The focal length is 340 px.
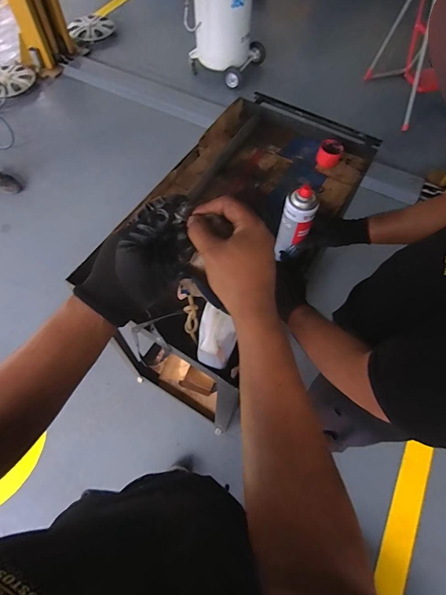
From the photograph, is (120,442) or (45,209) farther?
(45,209)

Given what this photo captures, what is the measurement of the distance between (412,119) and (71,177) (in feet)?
6.89

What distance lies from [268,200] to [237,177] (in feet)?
0.38

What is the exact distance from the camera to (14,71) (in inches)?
83.08

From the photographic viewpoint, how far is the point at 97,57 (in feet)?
7.71

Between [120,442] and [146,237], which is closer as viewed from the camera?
[146,237]

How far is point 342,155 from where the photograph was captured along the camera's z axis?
0.98 m

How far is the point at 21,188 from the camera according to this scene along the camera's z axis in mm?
1880

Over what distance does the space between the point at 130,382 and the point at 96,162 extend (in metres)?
1.31

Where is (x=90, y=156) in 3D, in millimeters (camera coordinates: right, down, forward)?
(-770, -818, 1987)

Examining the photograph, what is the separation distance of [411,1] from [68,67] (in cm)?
208.8

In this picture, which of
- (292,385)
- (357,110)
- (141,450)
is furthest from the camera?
(357,110)

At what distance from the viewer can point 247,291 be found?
12.65 inches

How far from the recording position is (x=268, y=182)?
940mm

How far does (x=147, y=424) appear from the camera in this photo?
1.36 meters

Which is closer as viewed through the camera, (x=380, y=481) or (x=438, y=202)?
(x=438, y=202)

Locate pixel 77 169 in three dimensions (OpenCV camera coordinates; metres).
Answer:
(-0.833, -0.731, 1.961)

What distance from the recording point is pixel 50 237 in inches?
72.43

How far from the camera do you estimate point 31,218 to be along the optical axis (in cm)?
182.6

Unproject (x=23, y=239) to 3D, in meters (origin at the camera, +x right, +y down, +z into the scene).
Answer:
(-1.053, -0.307, 1.805)

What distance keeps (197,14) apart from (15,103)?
3.985 ft

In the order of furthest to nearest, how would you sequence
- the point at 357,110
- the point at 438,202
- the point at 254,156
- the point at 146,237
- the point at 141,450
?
the point at 357,110 > the point at 141,450 > the point at 254,156 > the point at 438,202 > the point at 146,237

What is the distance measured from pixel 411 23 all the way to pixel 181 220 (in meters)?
2.49
